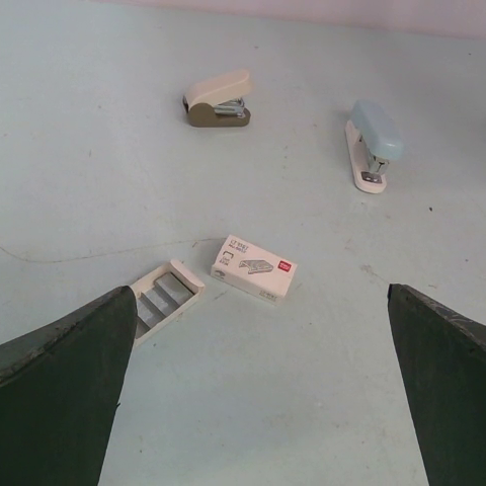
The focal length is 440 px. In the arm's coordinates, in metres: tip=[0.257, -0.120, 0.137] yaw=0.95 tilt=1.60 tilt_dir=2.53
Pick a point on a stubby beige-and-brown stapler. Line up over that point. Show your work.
Stubby beige-and-brown stapler: at (215, 106)
Spot straight below the gripper: (214, 426)
Gap right in the picture ≈ -0.024 m
Gap up in the picture ≈ 0.285 m
Picture right, in the arm's axes = (cos(yaw), sin(yaw)) = (cos(0.95), sin(0.95)) = (0.582, 0.813)
Picture up, in the arm's axes = (-sin(yaw), cos(yaw)) = (-0.813, 0.582)
Move = gap right * picture right + gap up * picture up = -0.024 * (0.582, 0.813) + 0.285 * (-0.813, 0.582) = (-0.246, 0.146) m
New position = tip + move = (0.257, -0.120) + (-0.246, 0.146) = (0.011, 0.026) m
Length of the move = sqrt((-0.246)^2 + 0.146^2) = 0.286 m
Lined up already (within 0.02 m)? 0.286 >= 0.02, so no
